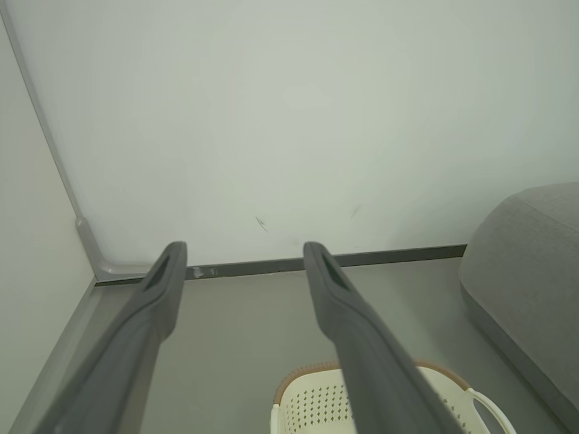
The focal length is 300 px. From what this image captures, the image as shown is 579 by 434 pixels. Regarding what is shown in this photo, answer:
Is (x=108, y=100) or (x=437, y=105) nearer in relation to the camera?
(x=108, y=100)

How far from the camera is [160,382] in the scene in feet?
2.000

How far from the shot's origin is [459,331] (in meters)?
0.781

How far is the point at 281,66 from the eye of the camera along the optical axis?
69.8cm

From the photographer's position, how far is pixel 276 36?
0.667 m

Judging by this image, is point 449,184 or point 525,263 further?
point 449,184

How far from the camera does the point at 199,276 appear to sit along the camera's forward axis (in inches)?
36.47

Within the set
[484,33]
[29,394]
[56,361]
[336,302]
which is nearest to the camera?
[336,302]

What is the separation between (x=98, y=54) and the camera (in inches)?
24.60

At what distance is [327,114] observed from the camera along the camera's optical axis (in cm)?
76.4

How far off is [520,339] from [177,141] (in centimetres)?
86.2

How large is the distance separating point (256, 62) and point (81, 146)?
0.494 meters

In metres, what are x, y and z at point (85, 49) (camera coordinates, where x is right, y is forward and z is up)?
(-0.465, 0.615, 0.387)

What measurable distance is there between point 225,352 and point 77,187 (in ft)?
1.982

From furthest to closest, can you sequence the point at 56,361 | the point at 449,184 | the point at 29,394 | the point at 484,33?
the point at 449,184
the point at 484,33
the point at 56,361
the point at 29,394

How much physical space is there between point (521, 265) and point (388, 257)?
43.6 cm

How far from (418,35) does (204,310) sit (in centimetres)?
87.0

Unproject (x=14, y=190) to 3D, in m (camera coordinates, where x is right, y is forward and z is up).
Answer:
(-0.573, 0.532, 0.058)

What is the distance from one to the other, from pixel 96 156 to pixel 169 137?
20.6cm

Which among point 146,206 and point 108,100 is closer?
point 108,100

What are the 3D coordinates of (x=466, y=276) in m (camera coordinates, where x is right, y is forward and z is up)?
(0.414, 0.733, -0.142)

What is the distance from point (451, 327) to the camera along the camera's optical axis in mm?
797

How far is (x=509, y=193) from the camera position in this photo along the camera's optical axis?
37.30 inches
